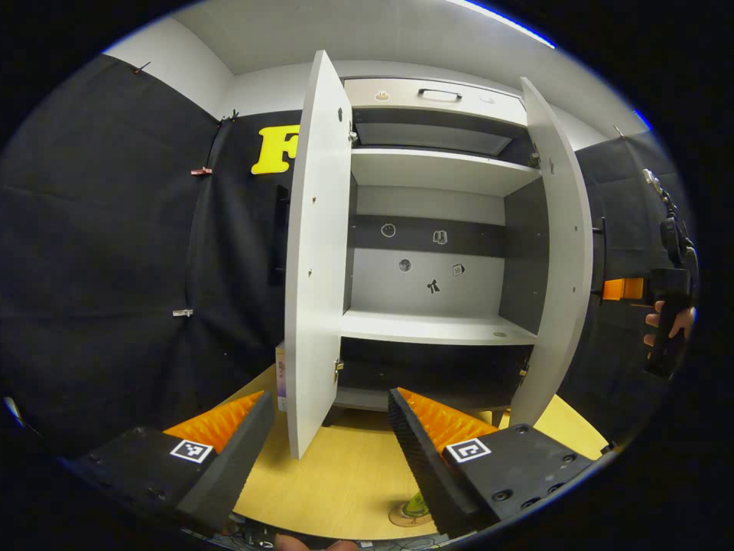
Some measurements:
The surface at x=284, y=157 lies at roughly 95.7 cm from the camera.
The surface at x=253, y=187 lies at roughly 95.0 cm from the camera.
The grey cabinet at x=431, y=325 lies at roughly 59.1 cm from the camera.
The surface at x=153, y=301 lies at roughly 66.6 cm from the camera.
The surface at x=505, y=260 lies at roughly 71.5 cm from the camera.
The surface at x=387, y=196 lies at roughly 75.5 cm from the camera.
